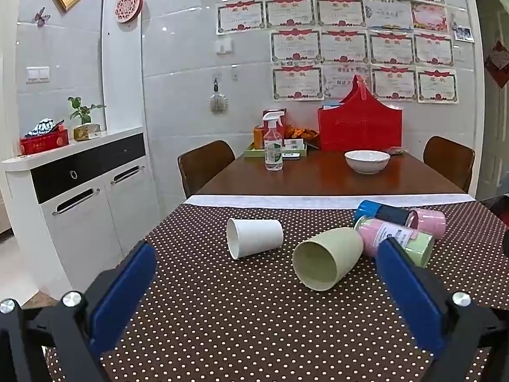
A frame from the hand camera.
| true length of the white paper cup | 102 mm. |
| the white paper cup or the white bowl in front | The white paper cup. |
| the white paper cup width across | 61 mm. |
| camera-to-long wooden table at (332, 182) distance | 831 mm. |
| dist the white paper cup at (254, 238) to the brown polka-dot cloth at (262, 332) | 175 mm. |
